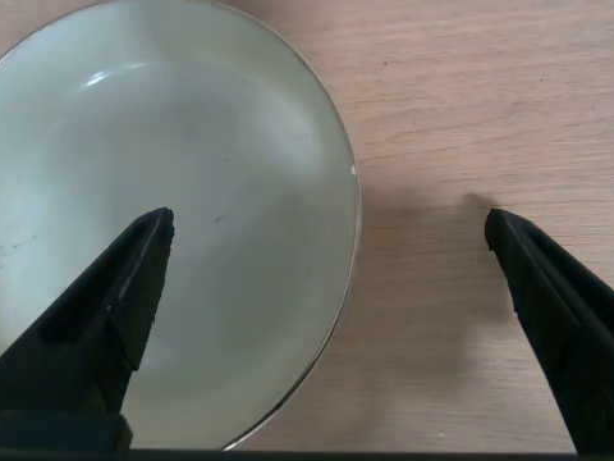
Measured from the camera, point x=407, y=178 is 14 centimetres away.
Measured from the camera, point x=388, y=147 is 15 centimetres away.
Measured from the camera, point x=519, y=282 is 11 centimetres away.
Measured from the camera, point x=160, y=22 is 14 centimetres away.
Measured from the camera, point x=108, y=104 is 15 centimetres away.
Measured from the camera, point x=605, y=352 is 8 centimetres away.
